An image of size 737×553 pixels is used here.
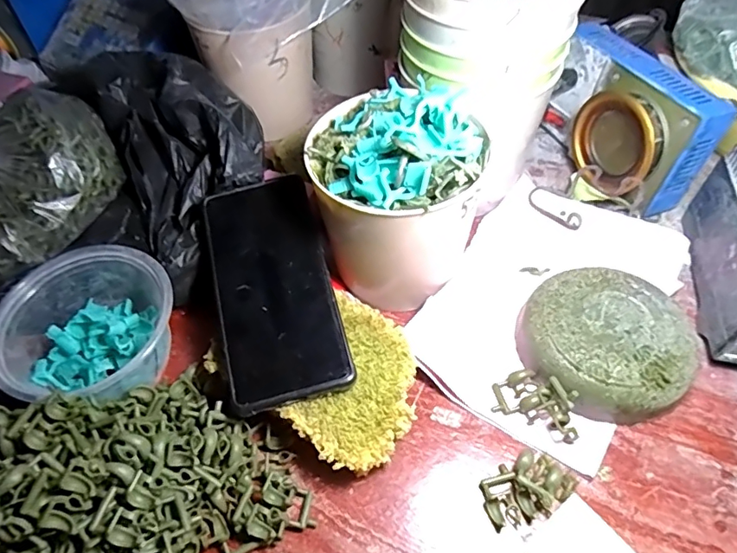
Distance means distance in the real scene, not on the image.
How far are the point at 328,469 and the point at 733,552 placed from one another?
229 mm

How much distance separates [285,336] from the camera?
31.7 centimetres

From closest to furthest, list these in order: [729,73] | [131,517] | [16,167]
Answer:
[131,517] < [16,167] < [729,73]

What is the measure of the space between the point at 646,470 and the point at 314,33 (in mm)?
452

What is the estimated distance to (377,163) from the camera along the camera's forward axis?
300 millimetres

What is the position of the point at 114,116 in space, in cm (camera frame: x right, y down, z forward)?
(-21.4, -13.4, 41.8)

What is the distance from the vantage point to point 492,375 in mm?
354

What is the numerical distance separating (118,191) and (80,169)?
0.039 meters

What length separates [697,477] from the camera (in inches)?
12.47

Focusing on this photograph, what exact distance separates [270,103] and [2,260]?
264 millimetres

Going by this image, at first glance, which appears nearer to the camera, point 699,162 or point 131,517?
point 131,517

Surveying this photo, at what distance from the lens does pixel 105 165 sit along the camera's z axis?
1.310ft

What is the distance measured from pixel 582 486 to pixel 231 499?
211mm

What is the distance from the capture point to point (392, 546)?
0.295 m

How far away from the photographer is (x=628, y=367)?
0.322 metres

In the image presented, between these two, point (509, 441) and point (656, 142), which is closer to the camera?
point (509, 441)

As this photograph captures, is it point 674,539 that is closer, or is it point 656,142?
point 674,539

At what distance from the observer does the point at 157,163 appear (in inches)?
16.48

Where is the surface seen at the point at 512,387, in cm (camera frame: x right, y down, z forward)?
(9.5, 7.4, 34.6)

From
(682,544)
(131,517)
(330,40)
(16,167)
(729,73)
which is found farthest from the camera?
(330,40)

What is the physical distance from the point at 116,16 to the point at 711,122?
58.1cm

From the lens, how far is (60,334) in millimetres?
334

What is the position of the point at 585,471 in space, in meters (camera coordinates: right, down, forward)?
(0.129, 0.117, 0.315)
